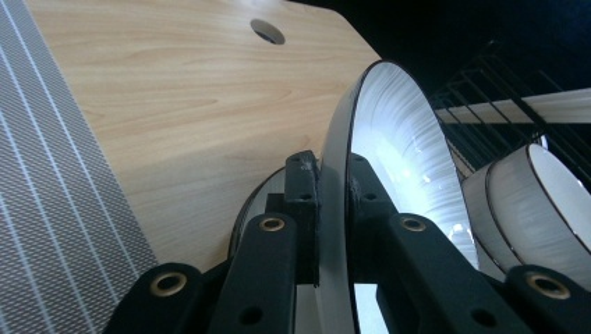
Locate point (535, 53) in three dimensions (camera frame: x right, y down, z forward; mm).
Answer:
(815, -386, 1012)

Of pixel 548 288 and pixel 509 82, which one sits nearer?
pixel 548 288

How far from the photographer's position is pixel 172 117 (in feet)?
0.758

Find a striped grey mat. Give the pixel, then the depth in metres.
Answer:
(43, 209), 0.154 metres

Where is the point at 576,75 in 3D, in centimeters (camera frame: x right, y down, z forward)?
(90.3, -29.4, 96.3)

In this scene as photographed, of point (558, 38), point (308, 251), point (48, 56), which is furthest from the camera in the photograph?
point (558, 38)

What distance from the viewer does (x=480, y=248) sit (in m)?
0.230

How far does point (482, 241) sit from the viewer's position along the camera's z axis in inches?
9.05

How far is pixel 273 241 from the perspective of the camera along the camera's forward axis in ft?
0.219

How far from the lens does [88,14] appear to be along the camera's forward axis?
0.249 m

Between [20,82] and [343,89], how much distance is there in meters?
0.324

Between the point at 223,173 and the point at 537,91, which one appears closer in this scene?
the point at 223,173

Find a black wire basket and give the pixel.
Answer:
[489,114]

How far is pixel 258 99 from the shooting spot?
29.9cm

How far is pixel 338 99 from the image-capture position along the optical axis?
38.0 centimetres

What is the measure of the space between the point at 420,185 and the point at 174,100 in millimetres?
198

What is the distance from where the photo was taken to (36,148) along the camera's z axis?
17.0 cm

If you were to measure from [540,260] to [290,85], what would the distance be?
27.1 centimetres

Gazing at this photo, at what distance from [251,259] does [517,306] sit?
5.1 centimetres
